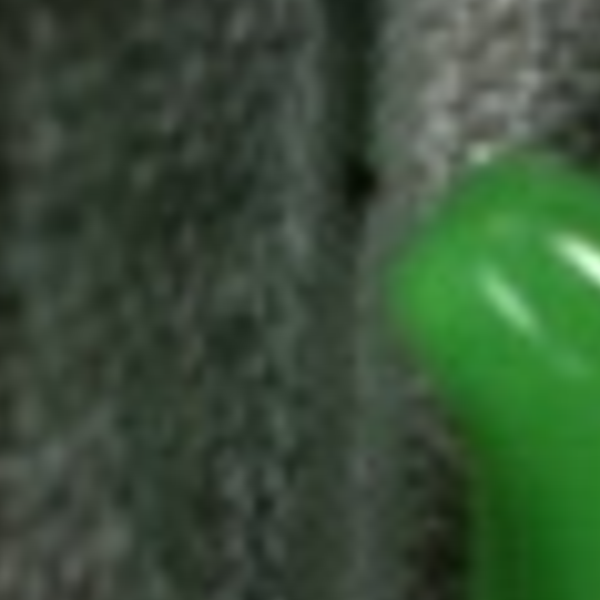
Q: i need the depth for the spot at pixel x=177, y=167
Give it in millimeters.
A: 68 mm
Q: Say the depth of the spot at pixel x=167, y=66. Give it in millimeters.
A: 65 mm
Q: Tell me the distance from the viewpoint to the spot at pixel x=198, y=116. Give it in millimeters.
A: 69 mm
Q: Estimate depth: the spot at pixel x=391, y=167. Give it in millimeters.
A: 91 mm
Q: Check whether the distance from the camera to the spot at pixel x=493, y=96 exceeds 200 mm.
A: nope
Q: The spot at pixel x=96, y=259 is how far from the camera, in millimeters?
A: 61 mm
Q: What's the range from the camera to the spot at pixel x=432, y=462, in millimeters?
A: 97 mm
